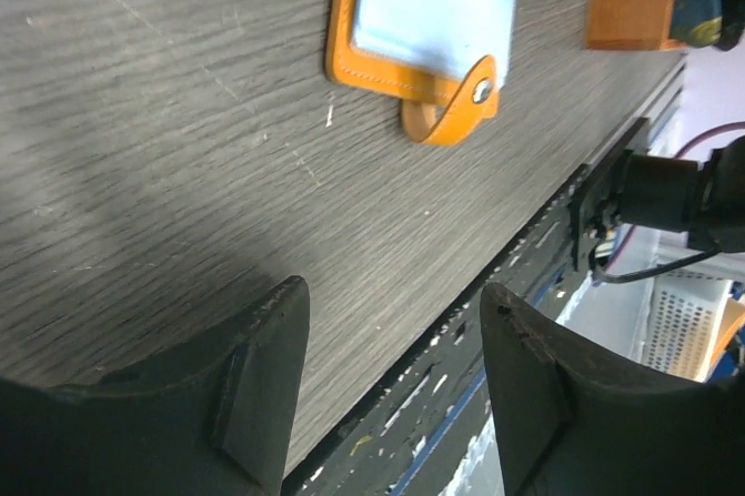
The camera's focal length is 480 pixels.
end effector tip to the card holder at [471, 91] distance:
7.3 centimetres
